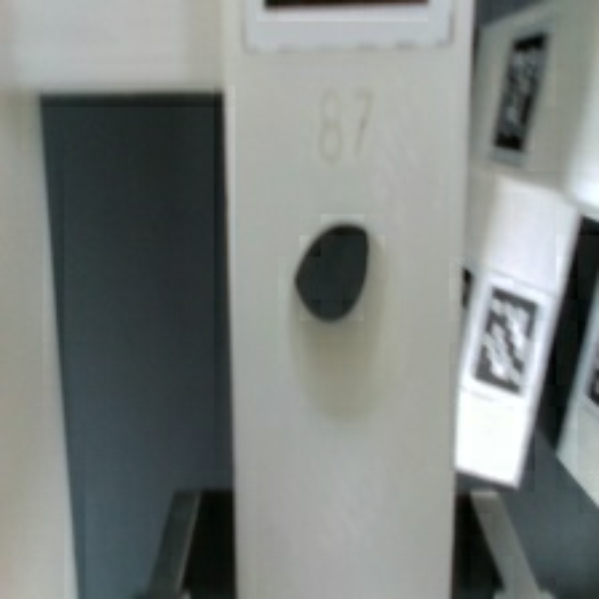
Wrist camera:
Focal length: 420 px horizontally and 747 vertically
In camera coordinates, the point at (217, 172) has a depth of 17 centimetres.
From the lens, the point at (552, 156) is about 11 centimetres away.
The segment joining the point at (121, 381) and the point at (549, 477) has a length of 19 centimetres.
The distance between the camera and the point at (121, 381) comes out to 18 centimetres.
